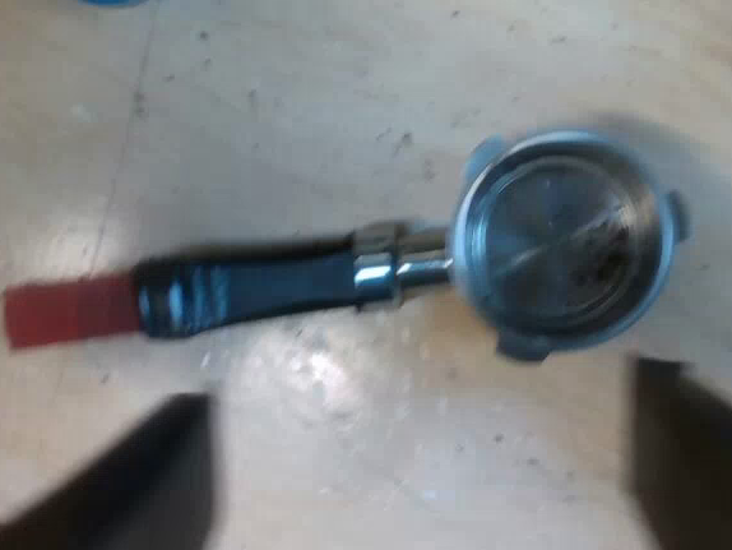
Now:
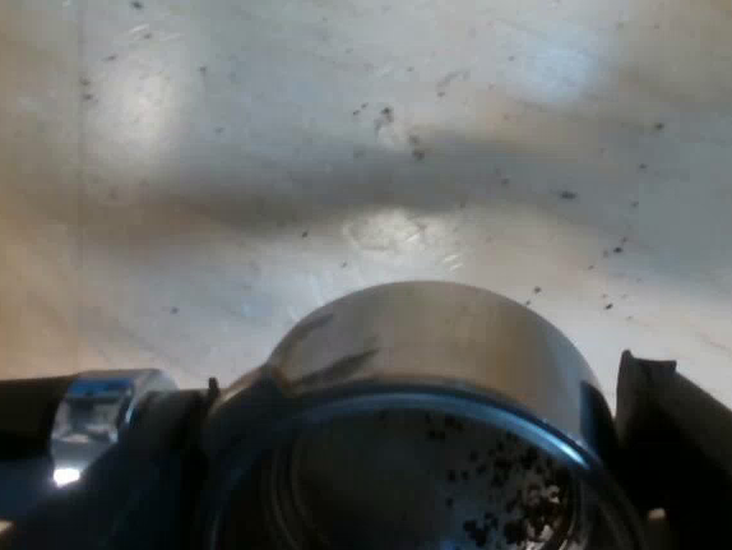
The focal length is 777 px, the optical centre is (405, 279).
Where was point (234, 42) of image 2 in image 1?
[282, 88]
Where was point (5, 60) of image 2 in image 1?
[70, 90]
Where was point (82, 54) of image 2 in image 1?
[143, 90]
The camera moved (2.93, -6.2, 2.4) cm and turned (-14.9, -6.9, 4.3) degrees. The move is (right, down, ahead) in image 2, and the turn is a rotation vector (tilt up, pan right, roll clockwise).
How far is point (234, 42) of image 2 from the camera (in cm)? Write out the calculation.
Same point in image 1: (282, 88)
Lens distortion: small
With the camera's turn undone = (282, 88) rotated by (14.9, 6.9, -4.3) degrees = (346, -135)
Shift in y = -135 - 42 = -177 px
Pixels from centre = -135 - 279 = -414 px
Depth = (focal length * move down - pixels from centre * move ahead) / shift = (777 * (-6.2) - (-414) * 2.4) / (-177) = (-4817.4 - (-993.6)) / (-177) = -3823.8 / (-177) = 21.6 cm
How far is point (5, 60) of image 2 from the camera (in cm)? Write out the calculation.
Same point in image 1: (70, 90)
Lens distortion: small
With the camera's turn undone = (70, 90) rotated by (14.9, 6.9, -4.3) degrees = (128, -104)
Shift in y = -104 - 60 = -164 px
Pixels from centre = -104 - 279 = -383 px
Depth = (focal length * move down - pixels from centre * move ahead) / shift = (777 * (-6.2) - (-383) * 2.4) / (-164) = (-4817.4 - (-919.2)) / (-164) = -3898.2 / (-164) = 23.8 cm
